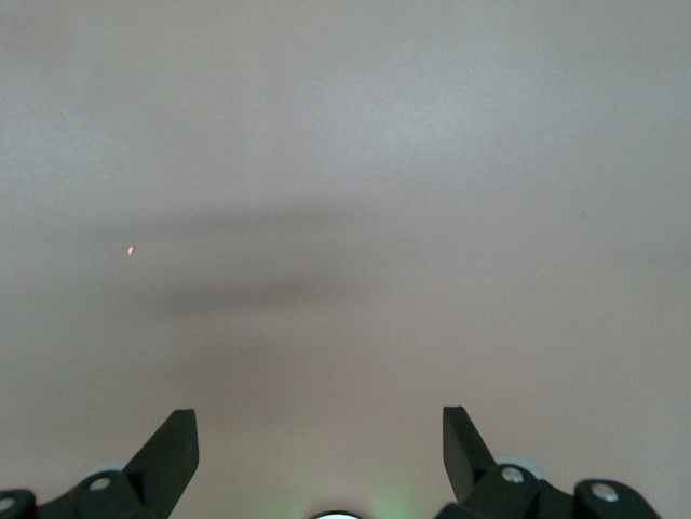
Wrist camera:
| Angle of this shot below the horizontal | 77° |
